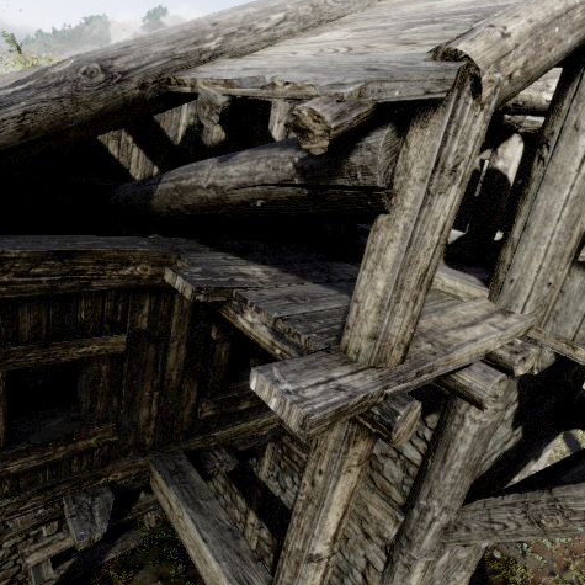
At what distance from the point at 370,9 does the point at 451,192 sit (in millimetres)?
3155

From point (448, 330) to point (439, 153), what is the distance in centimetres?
155

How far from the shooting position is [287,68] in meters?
2.51

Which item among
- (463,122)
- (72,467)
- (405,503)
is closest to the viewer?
(463,122)

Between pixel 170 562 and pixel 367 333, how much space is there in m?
7.35

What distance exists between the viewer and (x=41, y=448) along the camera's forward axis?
3.80m

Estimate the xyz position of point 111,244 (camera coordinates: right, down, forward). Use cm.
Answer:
(-170, -45, 360)

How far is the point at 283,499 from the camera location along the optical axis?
6476mm

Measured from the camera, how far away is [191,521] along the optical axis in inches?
162

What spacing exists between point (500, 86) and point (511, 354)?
241 cm

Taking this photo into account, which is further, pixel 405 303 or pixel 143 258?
pixel 143 258

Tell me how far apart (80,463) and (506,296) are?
15.7 feet

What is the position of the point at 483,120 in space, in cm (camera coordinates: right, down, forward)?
(92, -84, 201)

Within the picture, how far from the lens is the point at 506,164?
26.7ft

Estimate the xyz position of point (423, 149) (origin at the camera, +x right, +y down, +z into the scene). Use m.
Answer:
(0.65, -0.72, 2.07)

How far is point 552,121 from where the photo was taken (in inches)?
138

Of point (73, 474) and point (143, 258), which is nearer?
point (143, 258)

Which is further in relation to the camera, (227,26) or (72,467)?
(72,467)

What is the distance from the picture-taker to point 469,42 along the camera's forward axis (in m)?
1.94

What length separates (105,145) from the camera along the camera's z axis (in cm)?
733

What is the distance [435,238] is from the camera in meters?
2.19

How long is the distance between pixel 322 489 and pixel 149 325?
2451 mm

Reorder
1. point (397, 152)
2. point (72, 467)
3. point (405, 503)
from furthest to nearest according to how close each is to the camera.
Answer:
1. point (405, 503)
2. point (72, 467)
3. point (397, 152)
